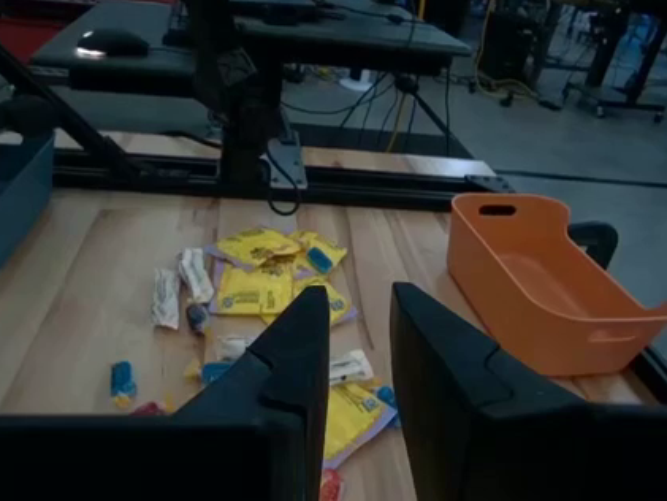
Shift needed to aim at the yellow packet near x=362, y=414, excluding any forward motion (centimeters)? Round it. Answer: Right: 4 cm, down: 21 cm
To aim straight at the orange bin near x=563, y=317, how far up or down in the gripper frame should the gripper travel (centimeters)? Round it. Answer: Down: 16 cm
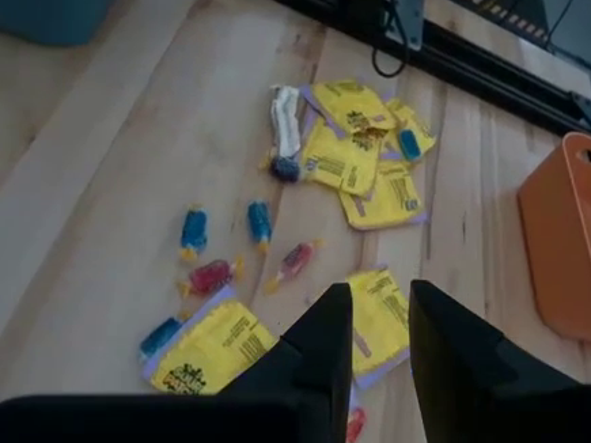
Shift needed to aim at the blue bin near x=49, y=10, excluding any forward motion (centimeters)? Round it. Answer: Left: 22 cm, up: 9 cm
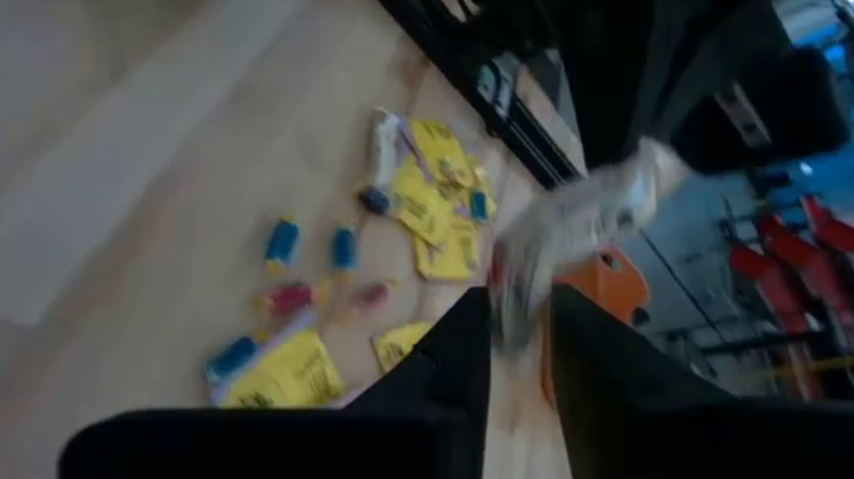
Shift needed to aim at the yellow packet near x=395, y=343, excluding any forward motion (centimeters)? Round it. Answer: Left: 6 cm, down: 16 cm
